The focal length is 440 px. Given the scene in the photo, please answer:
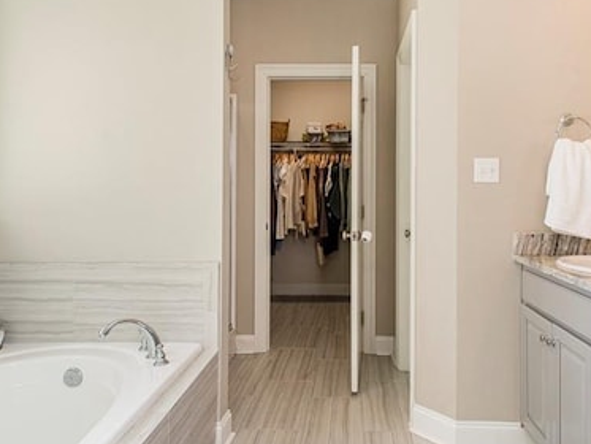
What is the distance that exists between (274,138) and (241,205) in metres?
1.58

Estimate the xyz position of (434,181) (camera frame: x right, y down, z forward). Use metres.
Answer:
(0.67, -0.20, 2.05)

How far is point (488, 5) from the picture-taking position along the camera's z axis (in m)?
1.90

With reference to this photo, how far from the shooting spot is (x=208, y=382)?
6.56 ft

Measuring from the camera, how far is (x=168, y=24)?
2.04 meters

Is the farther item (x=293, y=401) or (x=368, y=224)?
(x=368, y=224)

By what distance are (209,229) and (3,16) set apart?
1367mm

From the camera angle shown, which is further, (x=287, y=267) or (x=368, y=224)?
(x=287, y=267)

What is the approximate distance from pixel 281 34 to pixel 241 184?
3.73 ft

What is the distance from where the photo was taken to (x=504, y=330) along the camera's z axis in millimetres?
2008

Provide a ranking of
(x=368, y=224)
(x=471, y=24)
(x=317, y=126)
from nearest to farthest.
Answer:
(x=471, y=24) → (x=368, y=224) → (x=317, y=126)

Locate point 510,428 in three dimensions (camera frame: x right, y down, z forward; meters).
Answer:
(0.99, 0.94, 2.03)

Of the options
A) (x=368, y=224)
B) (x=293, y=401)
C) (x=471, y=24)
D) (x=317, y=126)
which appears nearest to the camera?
(x=471, y=24)

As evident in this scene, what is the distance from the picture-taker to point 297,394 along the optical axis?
105 inches

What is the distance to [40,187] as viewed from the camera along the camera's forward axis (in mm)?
2152

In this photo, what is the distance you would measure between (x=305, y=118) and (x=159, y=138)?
10.3 feet

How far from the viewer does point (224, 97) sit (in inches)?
81.4

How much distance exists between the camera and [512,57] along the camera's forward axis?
6.25ft

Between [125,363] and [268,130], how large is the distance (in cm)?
187

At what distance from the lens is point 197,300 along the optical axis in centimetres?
212

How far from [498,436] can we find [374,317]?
1265mm

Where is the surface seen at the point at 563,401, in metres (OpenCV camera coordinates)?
(0.98, 0.65, 1.60)

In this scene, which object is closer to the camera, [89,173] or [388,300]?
[89,173]
